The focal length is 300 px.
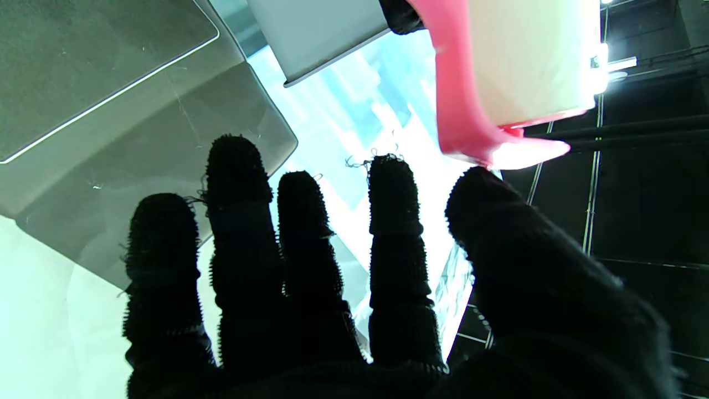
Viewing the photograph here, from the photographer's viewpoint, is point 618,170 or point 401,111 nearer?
point 401,111

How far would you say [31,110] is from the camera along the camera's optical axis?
0.334 m

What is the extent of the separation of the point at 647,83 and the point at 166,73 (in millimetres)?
4762

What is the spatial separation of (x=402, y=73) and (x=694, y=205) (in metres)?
3.280

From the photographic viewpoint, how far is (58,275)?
1.120 ft

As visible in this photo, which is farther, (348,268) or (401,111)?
(401,111)

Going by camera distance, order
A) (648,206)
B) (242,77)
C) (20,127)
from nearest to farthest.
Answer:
1. (20,127)
2. (242,77)
3. (648,206)

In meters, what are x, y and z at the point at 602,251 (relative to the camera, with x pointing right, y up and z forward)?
(2.376, -0.439, 2.763)

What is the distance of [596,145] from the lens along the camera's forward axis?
322.0 cm

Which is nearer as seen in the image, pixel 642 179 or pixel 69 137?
pixel 69 137

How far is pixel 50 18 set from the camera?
0.345m

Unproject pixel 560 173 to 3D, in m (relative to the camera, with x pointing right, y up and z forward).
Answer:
(2.458, 0.348, 3.432)

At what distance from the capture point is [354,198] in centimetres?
65.8

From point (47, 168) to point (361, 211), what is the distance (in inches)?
19.90

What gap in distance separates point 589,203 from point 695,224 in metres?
0.771

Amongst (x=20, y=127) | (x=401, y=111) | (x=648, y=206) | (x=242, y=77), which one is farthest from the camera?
(x=648, y=206)

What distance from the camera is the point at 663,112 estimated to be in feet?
9.948

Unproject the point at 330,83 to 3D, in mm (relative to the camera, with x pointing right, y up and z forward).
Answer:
(-31, 252, 637)

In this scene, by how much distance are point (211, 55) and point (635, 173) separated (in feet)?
12.943

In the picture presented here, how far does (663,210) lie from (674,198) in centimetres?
14.3

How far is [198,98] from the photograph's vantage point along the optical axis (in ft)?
1.477

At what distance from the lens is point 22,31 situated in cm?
32.9

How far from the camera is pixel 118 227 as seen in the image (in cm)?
37.8
